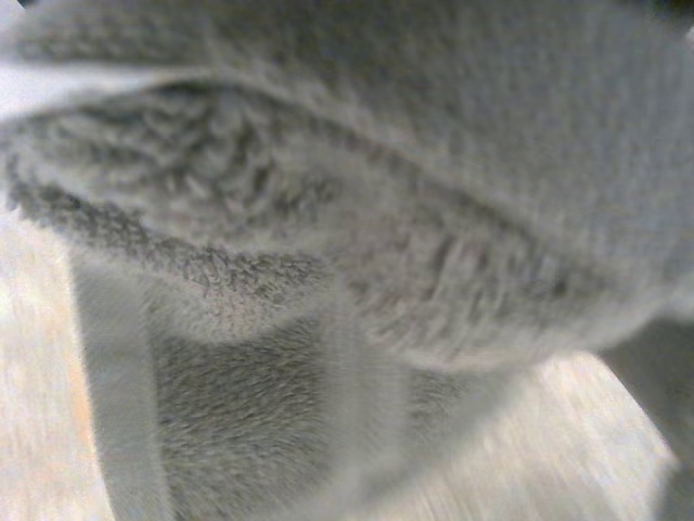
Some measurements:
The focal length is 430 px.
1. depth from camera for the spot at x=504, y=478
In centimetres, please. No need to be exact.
54
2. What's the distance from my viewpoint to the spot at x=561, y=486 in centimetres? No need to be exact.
54
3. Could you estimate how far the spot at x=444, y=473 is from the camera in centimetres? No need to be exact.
53
